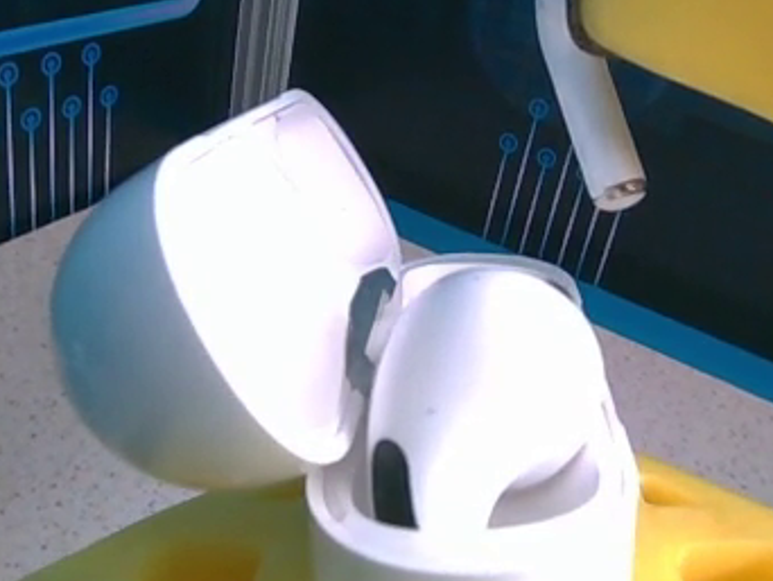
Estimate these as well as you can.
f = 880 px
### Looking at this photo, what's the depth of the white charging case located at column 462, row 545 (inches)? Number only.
1.9

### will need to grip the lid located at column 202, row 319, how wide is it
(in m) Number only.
0.020

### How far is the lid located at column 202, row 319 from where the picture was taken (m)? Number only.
0.045

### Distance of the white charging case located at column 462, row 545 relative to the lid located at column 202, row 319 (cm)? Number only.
1.9

